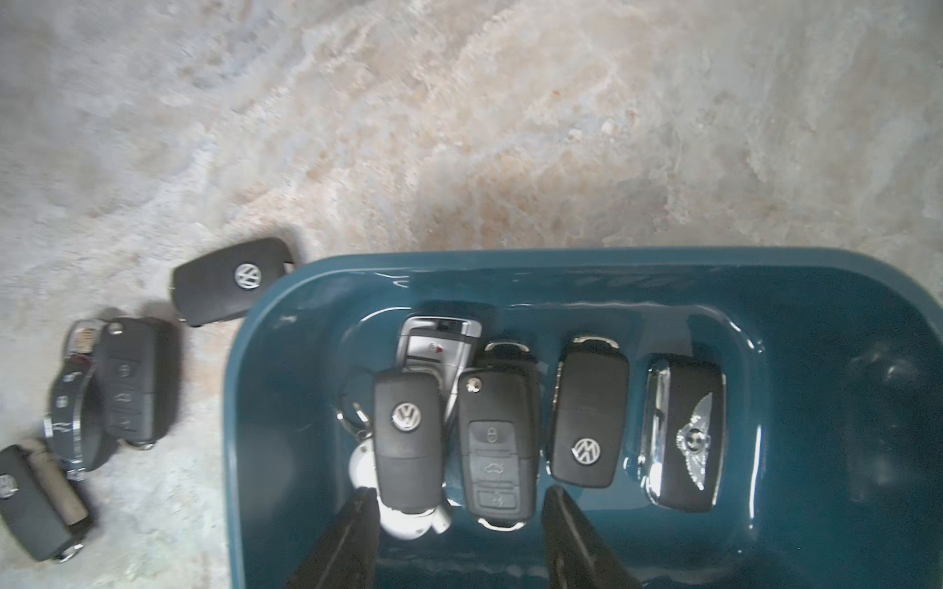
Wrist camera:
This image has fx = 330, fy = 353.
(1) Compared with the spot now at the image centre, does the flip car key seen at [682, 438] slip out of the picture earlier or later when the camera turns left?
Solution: earlier
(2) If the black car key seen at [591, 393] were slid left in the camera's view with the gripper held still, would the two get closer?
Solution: yes
